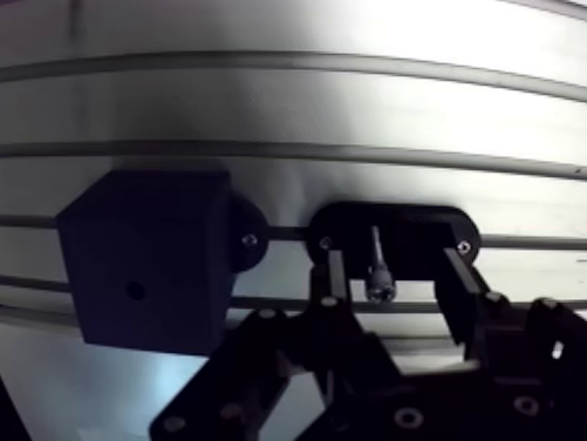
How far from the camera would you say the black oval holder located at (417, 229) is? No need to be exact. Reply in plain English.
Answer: In this image, the depth of the black oval holder located at (417, 229) is roughly 0.25 m.
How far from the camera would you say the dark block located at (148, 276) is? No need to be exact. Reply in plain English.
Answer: In this image, the depth of the dark block located at (148, 276) is roughly 0.20 m.
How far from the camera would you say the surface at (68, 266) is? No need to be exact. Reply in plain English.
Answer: In this image, the depth of the surface at (68, 266) is roughly 0.20 m.
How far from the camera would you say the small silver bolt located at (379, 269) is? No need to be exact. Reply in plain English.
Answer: In this image, the depth of the small silver bolt located at (379, 269) is roughly 0.22 m.
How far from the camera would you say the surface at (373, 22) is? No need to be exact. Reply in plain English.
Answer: In this image, the depth of the surface at (373, 22) is roughly 0.22 m.
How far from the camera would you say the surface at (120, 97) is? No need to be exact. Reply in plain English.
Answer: In this image, the depth of the surface at (120, 97) is roughly 0.24 m.
